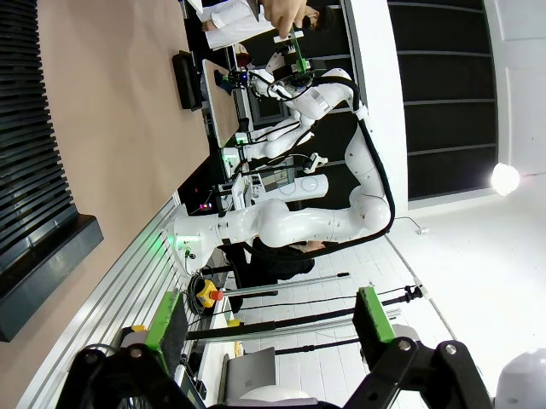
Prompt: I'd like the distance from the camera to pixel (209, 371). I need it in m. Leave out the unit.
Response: 0.931

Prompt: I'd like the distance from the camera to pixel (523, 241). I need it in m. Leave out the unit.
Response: 3.704

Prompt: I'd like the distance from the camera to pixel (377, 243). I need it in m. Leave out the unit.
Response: 4.592

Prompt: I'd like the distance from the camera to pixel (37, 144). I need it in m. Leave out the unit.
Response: 0.239

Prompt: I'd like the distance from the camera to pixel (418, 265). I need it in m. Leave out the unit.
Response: 3.914

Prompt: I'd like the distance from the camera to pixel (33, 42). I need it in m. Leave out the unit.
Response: 0.220

